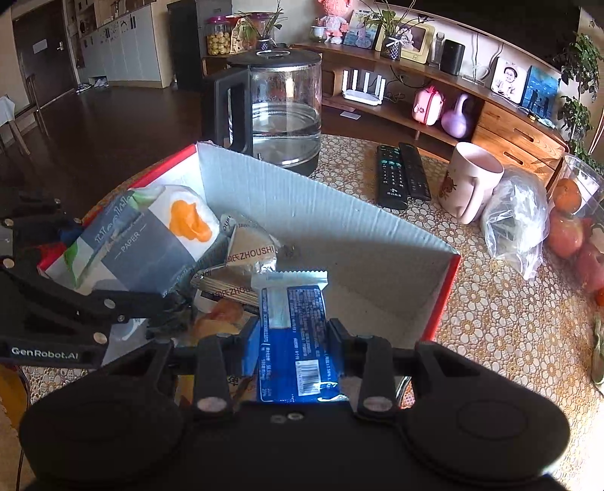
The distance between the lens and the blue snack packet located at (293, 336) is 13.8 centimeters.
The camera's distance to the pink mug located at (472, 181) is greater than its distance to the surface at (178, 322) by 7.3 centimeters.
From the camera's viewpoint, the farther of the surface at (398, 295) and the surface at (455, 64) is the surface at (455, 64).
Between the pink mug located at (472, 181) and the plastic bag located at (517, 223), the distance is 8.4 centimeters.
